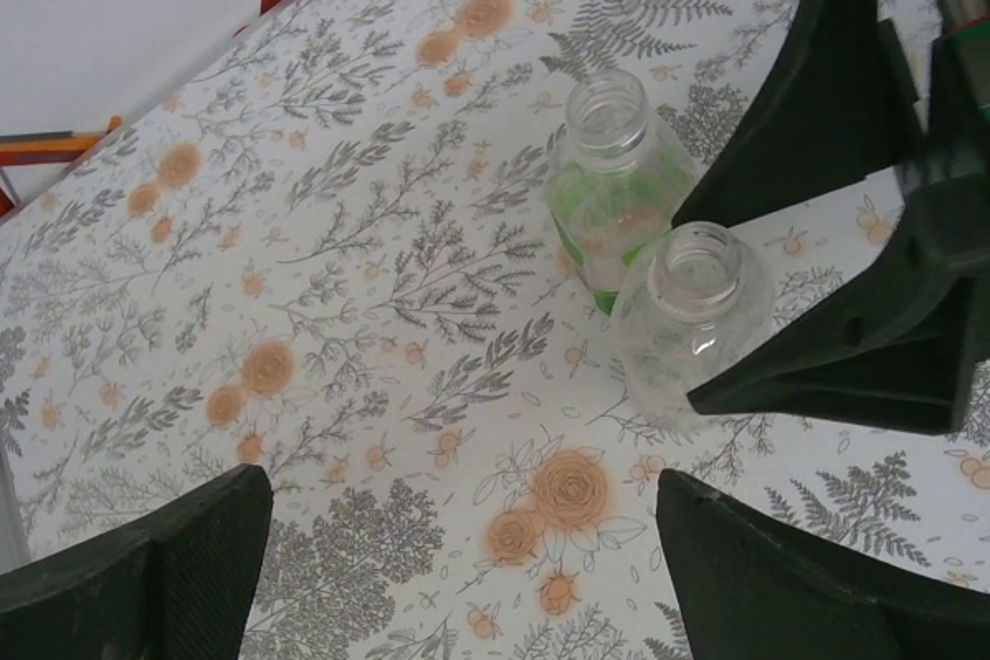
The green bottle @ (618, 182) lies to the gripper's right.
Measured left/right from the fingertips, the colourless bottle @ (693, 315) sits 82 millimeters to the right.
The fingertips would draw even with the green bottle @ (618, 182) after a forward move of 152 millimeters.
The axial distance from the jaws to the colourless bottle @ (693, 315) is 89 millimeters.
